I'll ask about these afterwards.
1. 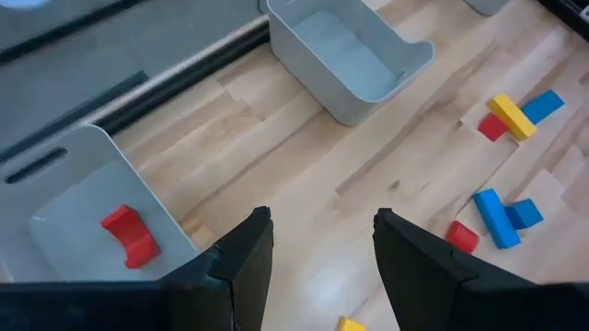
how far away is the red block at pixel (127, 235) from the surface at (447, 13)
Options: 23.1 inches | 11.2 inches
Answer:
23.1 inches
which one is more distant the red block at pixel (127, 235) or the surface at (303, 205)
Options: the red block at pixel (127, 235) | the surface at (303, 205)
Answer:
the surface at (303, 205)
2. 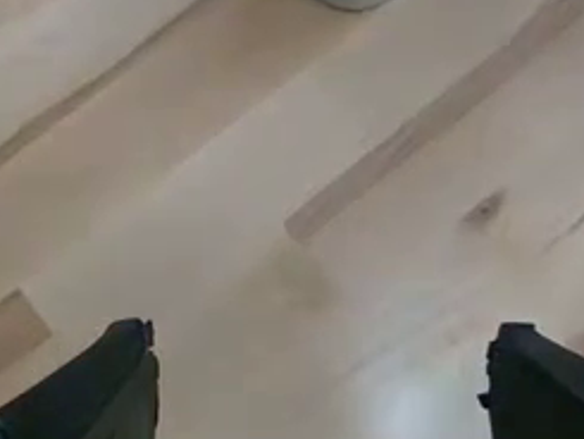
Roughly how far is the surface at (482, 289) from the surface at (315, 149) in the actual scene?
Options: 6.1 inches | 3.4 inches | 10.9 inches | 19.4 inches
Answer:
3.4 inches
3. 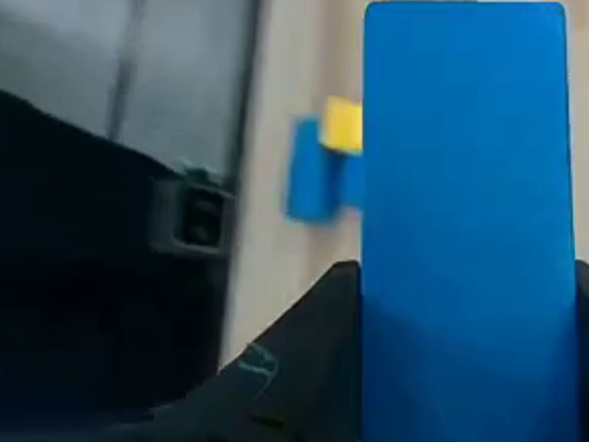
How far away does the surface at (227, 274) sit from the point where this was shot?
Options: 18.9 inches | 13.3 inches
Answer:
18.9 inches
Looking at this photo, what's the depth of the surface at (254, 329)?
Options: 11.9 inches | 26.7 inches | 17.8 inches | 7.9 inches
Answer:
17.8 inches
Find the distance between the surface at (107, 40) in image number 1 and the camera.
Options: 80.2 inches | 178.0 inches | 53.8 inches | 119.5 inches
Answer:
53.8 inches
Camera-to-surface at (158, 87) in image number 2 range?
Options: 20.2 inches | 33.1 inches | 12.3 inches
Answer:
12.3 inches
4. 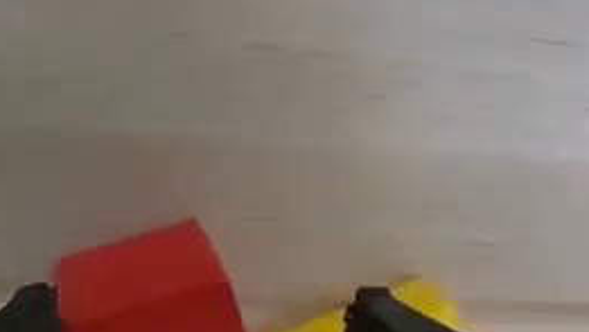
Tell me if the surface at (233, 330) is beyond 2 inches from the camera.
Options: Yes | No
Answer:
Yes
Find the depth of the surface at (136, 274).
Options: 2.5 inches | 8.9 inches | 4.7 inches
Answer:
4.7 inches
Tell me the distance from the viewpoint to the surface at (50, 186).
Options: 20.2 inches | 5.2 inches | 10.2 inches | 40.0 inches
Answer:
5.2 inches
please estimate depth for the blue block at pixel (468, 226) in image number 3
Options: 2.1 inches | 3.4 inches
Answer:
3.4 inches
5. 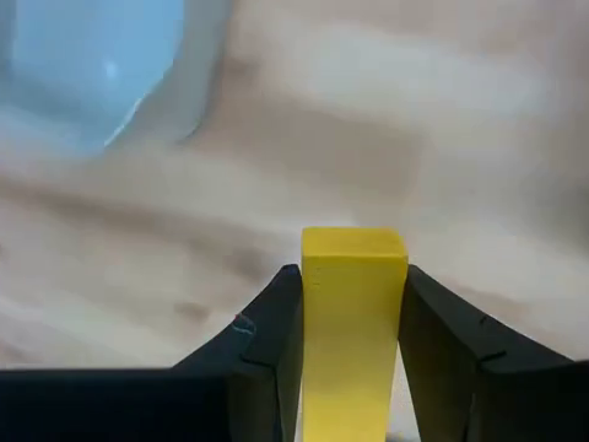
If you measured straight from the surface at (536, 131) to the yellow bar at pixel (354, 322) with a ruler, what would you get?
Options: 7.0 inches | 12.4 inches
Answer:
7.0 inches
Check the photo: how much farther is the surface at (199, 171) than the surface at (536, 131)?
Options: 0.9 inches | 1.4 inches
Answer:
1.4 inches
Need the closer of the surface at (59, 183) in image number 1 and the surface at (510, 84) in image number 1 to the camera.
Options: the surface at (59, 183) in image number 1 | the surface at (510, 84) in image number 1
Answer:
the surface at (59, 183) in image number 1
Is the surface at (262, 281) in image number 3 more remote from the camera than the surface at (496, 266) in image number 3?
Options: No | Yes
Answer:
Yes
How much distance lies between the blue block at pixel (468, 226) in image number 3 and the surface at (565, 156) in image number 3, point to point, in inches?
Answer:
0.7 inches.
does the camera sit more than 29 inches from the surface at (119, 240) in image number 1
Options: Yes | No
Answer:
No
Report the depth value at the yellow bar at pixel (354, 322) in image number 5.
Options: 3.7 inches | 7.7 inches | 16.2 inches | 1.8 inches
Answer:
3.7 inches
